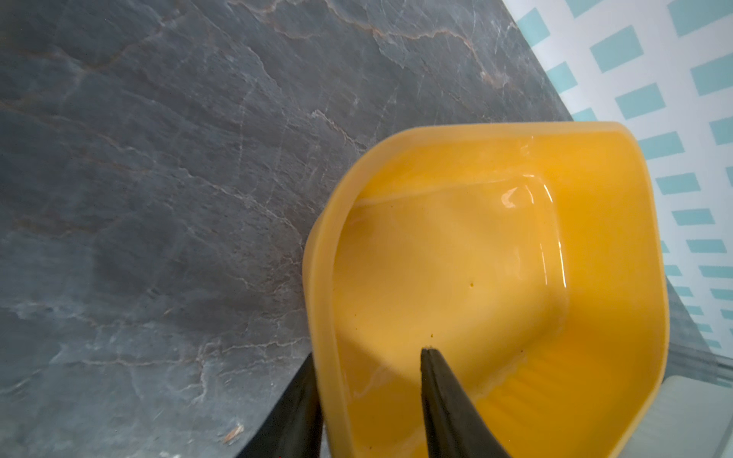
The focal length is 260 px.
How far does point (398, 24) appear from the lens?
165 mm

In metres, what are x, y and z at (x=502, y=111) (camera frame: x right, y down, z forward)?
(0.109, -0.085, 0.210)

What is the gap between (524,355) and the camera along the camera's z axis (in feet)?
0.636

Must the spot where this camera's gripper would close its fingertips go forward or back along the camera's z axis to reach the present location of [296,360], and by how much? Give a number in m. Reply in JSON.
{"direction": "forward", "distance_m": 0.029}

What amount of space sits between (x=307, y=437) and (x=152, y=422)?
0.078 metres

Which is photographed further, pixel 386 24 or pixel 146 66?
pixel 386 24

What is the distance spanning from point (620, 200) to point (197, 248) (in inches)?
9.87

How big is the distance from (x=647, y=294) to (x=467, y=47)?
0.673 ft

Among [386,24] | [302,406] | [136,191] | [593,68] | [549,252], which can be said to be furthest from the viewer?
[593,68]

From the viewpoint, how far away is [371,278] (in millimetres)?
141

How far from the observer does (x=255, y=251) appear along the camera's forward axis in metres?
0.119

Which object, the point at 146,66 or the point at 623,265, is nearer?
the point at 146,66

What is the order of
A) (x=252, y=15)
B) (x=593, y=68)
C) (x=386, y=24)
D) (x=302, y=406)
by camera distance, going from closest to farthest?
(x=302, y=406) → (x=252, y=15) → (x=386, y=24) → (x=593, y=68)

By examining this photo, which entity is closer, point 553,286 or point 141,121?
point 141,121

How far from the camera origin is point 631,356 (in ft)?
0.568

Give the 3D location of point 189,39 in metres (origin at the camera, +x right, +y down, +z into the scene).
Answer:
(-0.078, -0.075, 0.111)

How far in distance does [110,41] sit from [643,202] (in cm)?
29.0

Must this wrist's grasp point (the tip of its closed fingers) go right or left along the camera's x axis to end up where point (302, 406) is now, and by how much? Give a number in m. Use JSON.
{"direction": "left", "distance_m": 0.018}

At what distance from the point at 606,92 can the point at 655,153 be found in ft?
0.307

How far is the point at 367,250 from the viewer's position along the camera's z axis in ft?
0.461

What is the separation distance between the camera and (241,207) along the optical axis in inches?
4.61

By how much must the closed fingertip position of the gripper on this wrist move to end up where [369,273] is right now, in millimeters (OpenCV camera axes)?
(0, -24, 45)

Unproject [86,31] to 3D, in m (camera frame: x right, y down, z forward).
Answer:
(-0.107, -0.067, 0.096)

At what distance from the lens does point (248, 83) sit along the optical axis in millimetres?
121

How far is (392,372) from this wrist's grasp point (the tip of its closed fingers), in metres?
0.058

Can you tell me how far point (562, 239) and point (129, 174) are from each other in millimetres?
276

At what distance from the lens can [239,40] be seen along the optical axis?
0.396 ft
